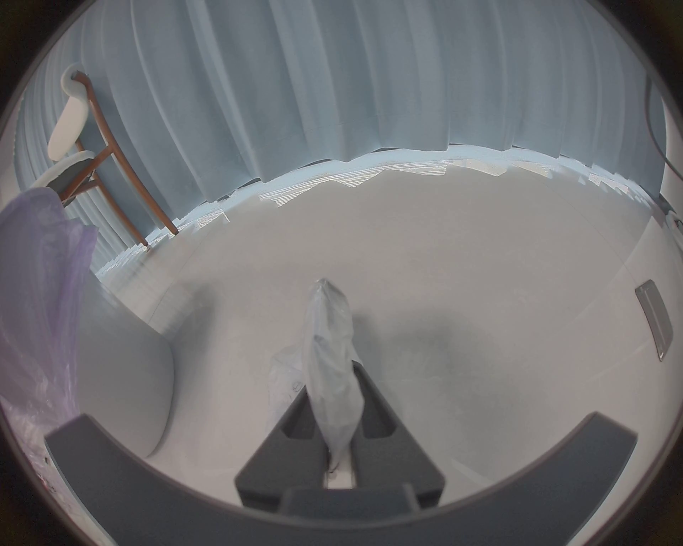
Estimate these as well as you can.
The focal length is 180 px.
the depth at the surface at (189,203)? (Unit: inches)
about 19.4 inches

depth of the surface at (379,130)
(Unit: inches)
about 15.2 inches

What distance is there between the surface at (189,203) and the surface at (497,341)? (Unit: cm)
about 79.9 centimetres

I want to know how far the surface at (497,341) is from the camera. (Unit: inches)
about 4.5 inches

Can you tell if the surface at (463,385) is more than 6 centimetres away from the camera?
yep

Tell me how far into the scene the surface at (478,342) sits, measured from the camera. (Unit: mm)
about 119 millimetres

